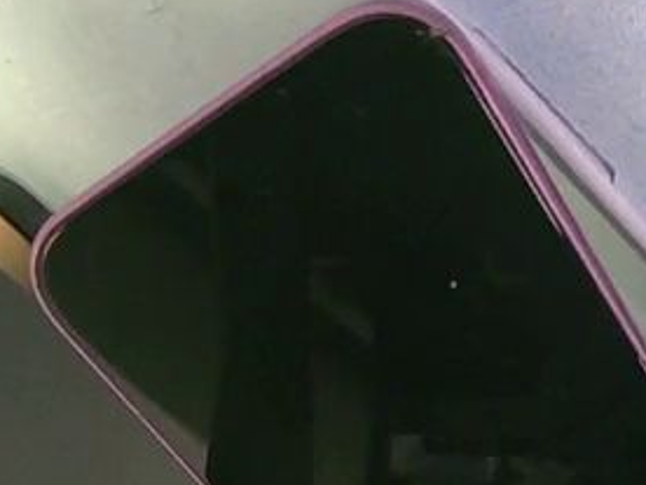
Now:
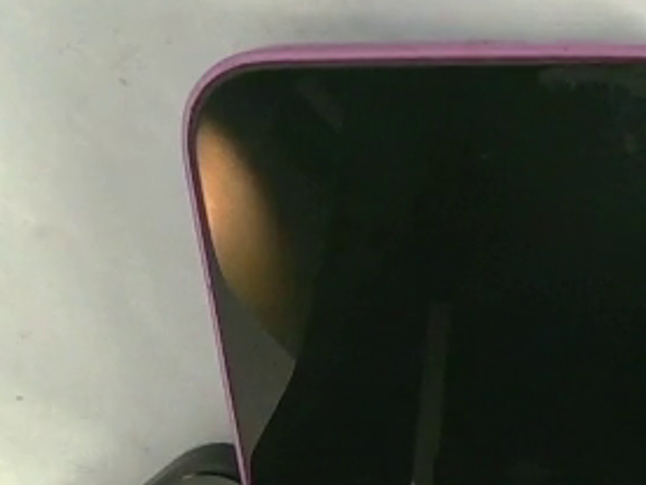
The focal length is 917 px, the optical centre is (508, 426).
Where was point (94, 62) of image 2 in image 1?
out of view
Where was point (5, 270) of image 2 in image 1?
out of view
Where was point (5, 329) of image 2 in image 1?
out of view
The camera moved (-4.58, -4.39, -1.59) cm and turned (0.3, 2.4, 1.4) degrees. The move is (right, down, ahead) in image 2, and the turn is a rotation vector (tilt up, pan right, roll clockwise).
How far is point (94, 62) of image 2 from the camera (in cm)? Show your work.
In image 1: out of view, so can't triangulate
Estimated depth ≈ 12.2 cm
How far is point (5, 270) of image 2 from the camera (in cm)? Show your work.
In image 1: out of view, so can't triangulate
Estimated depth ≈ 13.7 cm
